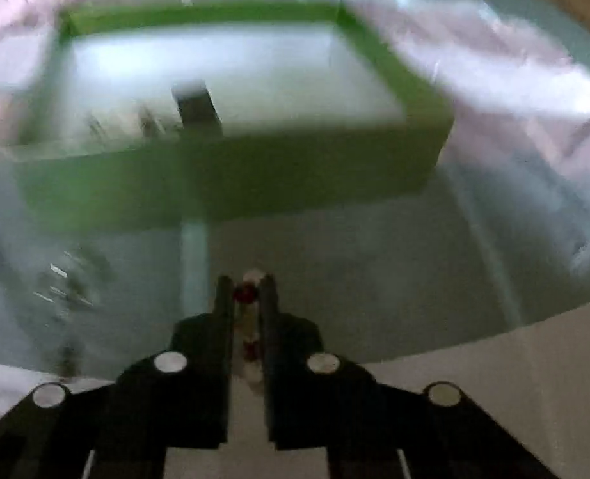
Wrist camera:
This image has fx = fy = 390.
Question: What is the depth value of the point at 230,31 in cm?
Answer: approx. 33.4 cm

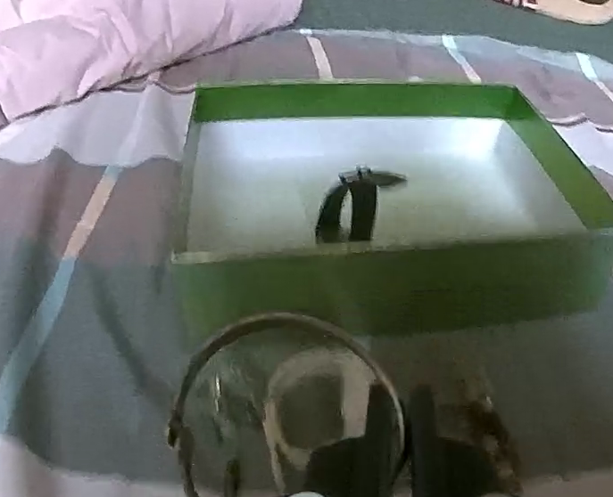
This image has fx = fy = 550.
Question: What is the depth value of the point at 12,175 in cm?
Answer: approx. 44.1 cm

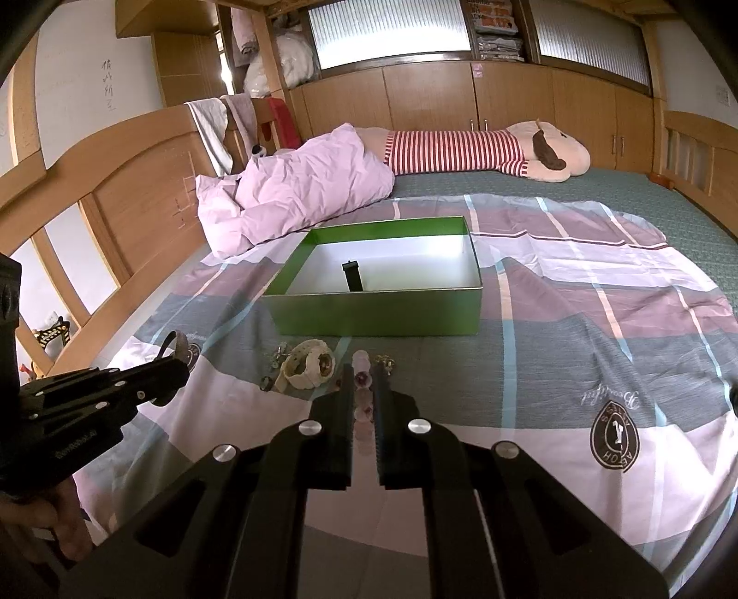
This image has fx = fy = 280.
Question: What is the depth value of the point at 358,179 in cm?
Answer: approx. 70.3 cm

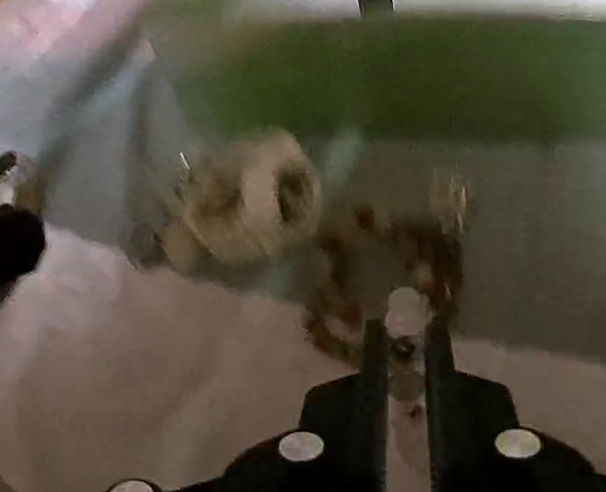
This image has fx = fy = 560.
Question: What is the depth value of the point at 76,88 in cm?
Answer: approx. 37.8 cm

